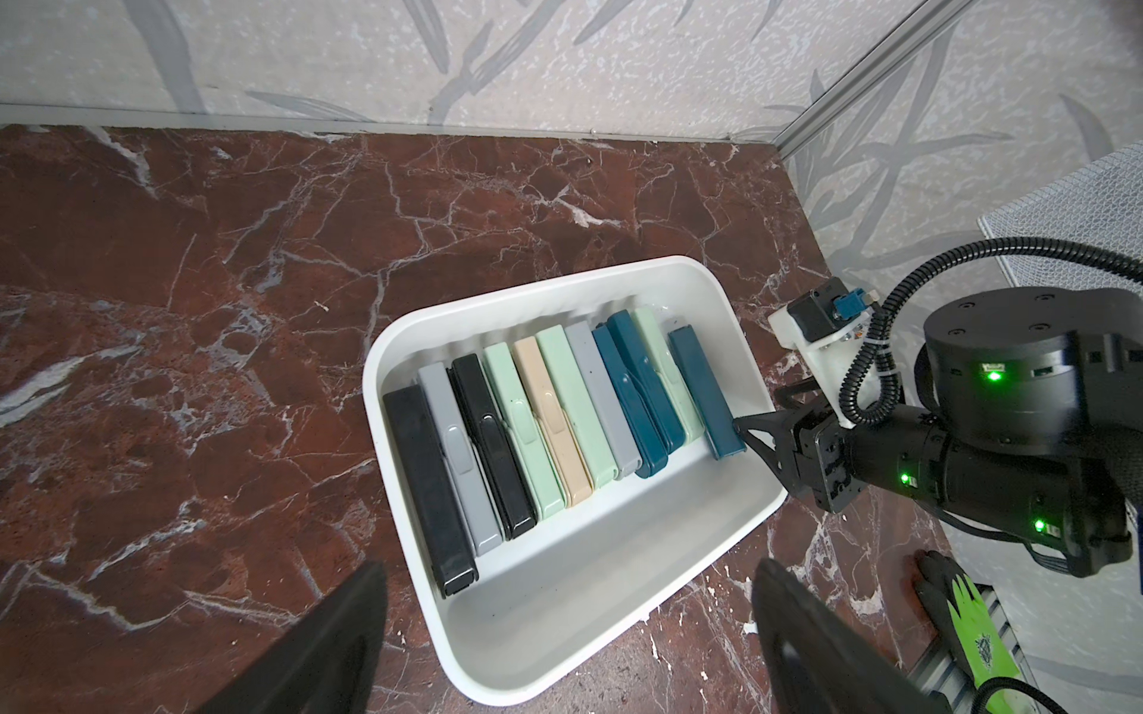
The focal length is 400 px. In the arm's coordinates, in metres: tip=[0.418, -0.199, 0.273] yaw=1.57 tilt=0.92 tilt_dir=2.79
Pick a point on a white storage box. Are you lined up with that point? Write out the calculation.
White storage box: pixel (569, 583)
Going straight down, the gripper lands at: (439, 541)
Error right in the picture ≈ 0.111 m
Error up in the picture ≈ -0.033 m
Picture right, in the arm's axes = (cos(yaw), sin(yaw)) = (cos(1.57), sin(1.57)) = (0.001, 1.000)
Picture up, in the arm's axes = (-sin(yaw), cos(yaw)) = (-1.000, 0.001)
Move = error right × picture right + error up × picture up = 0.111 × (0.001, 1.000) + (-0.033) × (-1.000, 0.001) = (0.033, 0.111) m
New position = tip + move = (0.418, -0.199) + (0.033, 0.111) = (0.451, -0.088) m
Length of the move = √(0.033² + 0.111²) = 0.116 m
Lined up (within 0.02 m)? 0.116 ≥ 0.02, so no
